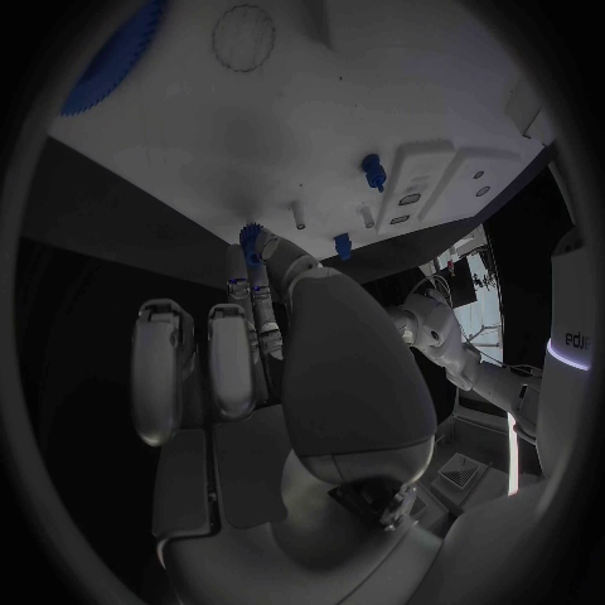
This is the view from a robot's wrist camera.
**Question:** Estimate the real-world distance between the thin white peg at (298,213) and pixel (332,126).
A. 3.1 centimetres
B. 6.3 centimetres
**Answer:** B. 6.3 centimetres

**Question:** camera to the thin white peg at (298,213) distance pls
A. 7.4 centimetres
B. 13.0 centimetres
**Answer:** B. 13.0 centimetres

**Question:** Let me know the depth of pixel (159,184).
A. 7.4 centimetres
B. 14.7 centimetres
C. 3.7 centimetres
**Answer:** A. 7.4 centimetres

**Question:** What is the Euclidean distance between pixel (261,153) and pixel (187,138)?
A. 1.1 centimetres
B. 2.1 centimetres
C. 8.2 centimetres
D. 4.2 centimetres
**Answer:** D. 4.2 centimetres

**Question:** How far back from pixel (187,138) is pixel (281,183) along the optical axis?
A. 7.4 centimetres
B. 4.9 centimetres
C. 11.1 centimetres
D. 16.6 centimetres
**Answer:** B. 4.9 centimetres

